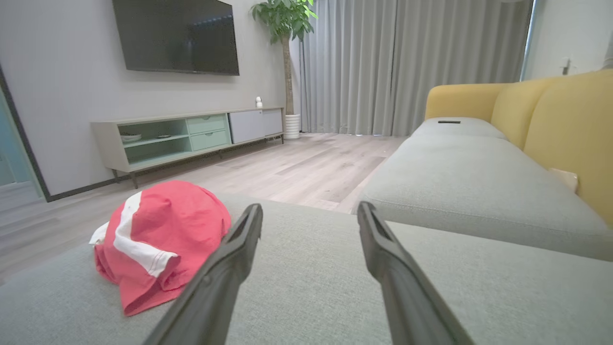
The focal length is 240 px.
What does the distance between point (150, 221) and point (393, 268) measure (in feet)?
1.17

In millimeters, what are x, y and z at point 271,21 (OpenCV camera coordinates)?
(-454, -2160, 2963)

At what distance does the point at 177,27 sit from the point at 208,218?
2.48 meters

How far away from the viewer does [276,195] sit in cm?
153.2

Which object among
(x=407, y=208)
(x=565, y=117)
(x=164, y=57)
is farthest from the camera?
(x=164, y=57)

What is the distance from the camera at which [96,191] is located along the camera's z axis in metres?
1.77

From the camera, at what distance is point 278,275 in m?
0.30

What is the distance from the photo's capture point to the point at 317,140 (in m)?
3.38

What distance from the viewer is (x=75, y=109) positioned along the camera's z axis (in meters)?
1.60

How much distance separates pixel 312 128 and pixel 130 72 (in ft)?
9.01

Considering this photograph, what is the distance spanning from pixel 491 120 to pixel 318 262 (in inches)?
105.66

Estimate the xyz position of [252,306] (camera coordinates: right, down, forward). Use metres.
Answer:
(-0.060, 0.126, 0.258)

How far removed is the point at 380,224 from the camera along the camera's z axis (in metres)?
0.09

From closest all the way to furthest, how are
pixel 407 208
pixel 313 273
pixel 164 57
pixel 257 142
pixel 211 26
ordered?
1. pixel 313 273
2. pixel 407 208
3. pixel 164 57
4. pixel 211 26
5. pixel 257 142

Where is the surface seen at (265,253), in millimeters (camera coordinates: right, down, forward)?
(-61, 90, 344)

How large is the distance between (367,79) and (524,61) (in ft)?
5.95

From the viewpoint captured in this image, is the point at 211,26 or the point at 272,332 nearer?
the point at 272,332

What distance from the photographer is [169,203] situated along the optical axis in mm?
359

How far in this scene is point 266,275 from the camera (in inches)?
11.83

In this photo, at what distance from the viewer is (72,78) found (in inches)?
60.76

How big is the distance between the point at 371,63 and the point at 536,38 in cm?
180.6

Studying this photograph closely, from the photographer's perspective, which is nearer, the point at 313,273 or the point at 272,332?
the point at 272,332

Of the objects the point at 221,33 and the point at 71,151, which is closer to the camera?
the point at 71,151
